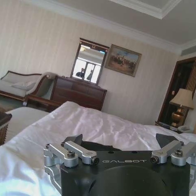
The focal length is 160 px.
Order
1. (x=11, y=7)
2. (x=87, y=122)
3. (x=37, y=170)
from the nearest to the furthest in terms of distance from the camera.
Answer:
1. (x=37, y=170)
2. (x=87, y=122)
3. (x=11, y=7)

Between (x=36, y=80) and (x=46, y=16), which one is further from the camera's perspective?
(x=46, y=16)

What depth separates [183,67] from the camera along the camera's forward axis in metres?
3.77

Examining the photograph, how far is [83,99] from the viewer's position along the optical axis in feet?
11.88

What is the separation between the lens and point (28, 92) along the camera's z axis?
3314 mm

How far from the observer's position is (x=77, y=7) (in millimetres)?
3740

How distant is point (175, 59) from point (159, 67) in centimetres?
48.0

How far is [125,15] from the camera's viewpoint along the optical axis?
3358 mm

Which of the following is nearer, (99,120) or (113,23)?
(99,120)

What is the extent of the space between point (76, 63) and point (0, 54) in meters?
1.77

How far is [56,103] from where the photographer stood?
2144 millimetres

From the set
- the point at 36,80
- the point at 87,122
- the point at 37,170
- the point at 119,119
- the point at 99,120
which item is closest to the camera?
the point at 37,170

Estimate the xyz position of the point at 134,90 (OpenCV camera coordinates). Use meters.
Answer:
(0.943, -0.183, 4.095)

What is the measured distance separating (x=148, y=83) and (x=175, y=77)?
2.280ft

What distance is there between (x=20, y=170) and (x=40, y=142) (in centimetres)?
25.3

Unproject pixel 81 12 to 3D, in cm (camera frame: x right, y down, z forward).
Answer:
(-37.6, -203.2, 385.5)

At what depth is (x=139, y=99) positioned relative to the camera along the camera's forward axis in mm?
4117

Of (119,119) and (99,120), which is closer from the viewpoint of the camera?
(99,120)

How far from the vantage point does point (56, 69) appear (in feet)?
13.12

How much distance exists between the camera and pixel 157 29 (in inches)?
137.93

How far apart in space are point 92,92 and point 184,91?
1.86m

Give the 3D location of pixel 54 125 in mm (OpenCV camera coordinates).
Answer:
(-278, 183, 1070)

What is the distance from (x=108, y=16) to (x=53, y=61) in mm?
1652
